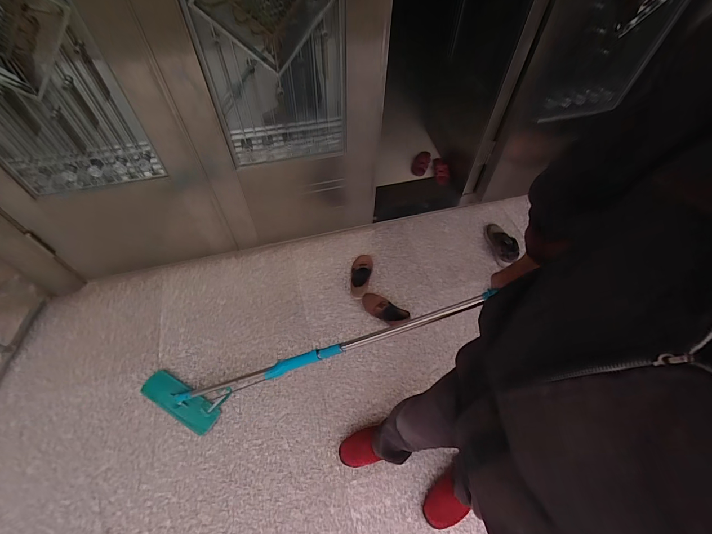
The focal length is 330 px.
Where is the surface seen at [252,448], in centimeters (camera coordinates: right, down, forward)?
(-35.2, 61.9, 110.4)

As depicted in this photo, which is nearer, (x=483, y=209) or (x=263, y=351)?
(x=263, y=351)

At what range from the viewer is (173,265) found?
150.3cm

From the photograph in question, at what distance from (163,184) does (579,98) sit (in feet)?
5.708

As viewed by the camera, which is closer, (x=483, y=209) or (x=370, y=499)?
(x=370, y=499)

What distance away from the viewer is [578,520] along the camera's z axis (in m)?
0.265

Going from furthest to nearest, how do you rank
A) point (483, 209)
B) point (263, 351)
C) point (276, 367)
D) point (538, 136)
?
point (483, 209) → point (538, 136) → point (263, 351) → point (276, 367)

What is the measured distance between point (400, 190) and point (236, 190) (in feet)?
2.899

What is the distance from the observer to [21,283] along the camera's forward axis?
4.284 feet

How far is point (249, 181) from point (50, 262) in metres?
0.806

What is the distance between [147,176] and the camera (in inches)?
46.41

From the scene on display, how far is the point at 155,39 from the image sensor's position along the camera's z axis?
34.85 inches

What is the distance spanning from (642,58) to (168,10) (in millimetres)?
1734

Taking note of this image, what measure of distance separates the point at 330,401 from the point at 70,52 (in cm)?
128.5

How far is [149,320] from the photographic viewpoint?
1345 mm

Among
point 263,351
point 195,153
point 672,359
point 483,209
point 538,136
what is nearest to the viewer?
point 672,359

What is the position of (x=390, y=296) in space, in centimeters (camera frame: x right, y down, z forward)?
(15.5, 13.2, 146.5)

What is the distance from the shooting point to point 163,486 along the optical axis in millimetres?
1030

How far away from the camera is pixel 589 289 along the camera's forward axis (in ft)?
1.879

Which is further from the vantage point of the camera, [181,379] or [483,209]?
[483,209]

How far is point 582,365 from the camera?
9.08 inches

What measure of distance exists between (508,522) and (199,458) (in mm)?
1045

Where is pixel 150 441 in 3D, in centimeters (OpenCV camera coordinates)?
(-69.1, 58.9, 109.7)
